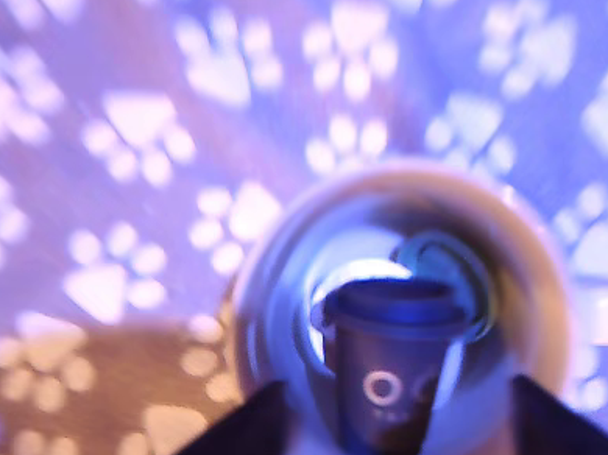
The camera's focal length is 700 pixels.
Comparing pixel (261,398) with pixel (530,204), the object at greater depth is pixel (530,204).
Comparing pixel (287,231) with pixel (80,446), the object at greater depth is pixel (80,446).
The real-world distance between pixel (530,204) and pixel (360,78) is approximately 72 mm.
